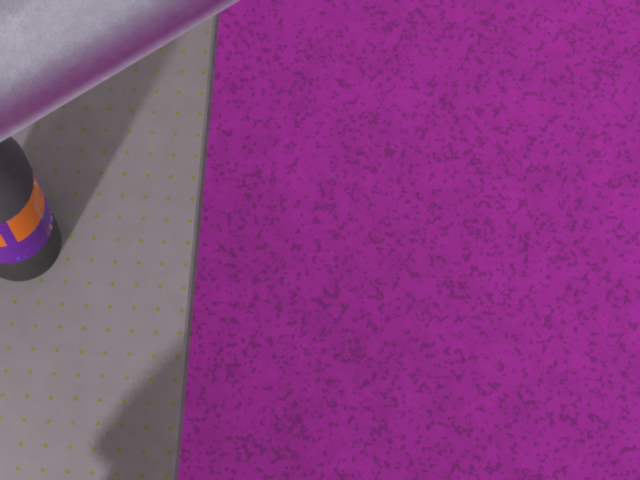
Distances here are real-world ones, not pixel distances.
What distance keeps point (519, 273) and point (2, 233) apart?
1.051 m

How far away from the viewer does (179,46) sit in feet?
3.883

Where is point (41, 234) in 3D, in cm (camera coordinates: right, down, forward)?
(-19.4, -0.4, 107.0)

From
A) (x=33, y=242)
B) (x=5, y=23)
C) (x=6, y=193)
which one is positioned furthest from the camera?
(x=33, y=242)

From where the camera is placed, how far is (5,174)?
0.978 meters

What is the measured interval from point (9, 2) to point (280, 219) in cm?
160.6

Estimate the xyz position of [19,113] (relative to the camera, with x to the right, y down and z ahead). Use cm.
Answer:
(-7.9, -3.3, 40.2)

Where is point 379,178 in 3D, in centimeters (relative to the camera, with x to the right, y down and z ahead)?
(7.8, -8.1, 201.2)

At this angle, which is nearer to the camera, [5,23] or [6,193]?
[5,23]

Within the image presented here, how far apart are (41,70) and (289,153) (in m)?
1.631

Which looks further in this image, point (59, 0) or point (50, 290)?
point (50, 290)

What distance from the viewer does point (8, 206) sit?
0.995 m

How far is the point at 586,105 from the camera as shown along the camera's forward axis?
2.047 m

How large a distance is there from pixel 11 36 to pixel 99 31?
0.078ft

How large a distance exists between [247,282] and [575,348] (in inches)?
16.68

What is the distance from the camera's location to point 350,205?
6.560 feet

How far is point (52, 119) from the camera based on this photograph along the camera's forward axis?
116.3 cm

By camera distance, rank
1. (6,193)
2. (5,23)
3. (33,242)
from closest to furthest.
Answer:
(5,23), (6,193), (33,242)

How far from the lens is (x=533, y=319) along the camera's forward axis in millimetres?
1945

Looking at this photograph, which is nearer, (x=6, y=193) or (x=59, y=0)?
(x=59, y=0)

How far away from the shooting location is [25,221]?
3.384 ft

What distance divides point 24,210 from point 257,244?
0.971 meters

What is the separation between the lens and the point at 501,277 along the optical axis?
1.965 m
